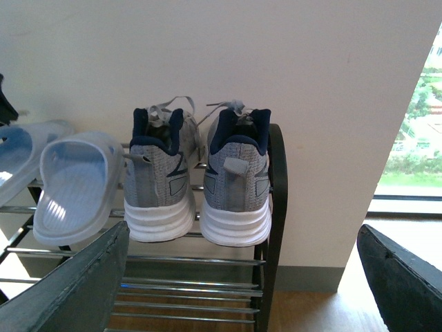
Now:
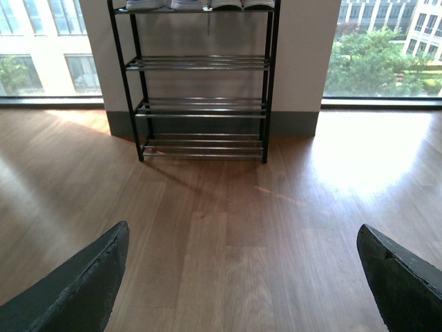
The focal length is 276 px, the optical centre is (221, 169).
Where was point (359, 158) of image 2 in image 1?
hidden
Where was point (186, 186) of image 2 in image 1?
hidden
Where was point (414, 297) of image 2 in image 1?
on the gripper
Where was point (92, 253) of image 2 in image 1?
on the gripper
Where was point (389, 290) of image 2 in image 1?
on the gripper
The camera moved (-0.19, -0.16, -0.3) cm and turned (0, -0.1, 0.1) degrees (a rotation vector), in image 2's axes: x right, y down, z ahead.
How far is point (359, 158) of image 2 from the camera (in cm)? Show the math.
In image 1: hidden, so can't triangulate
Estimated depth ≈ 109.8 cm
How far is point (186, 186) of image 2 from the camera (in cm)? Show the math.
In image 1: hidden, so can't triangulate
Estimated depth ≈ 96.1 cm
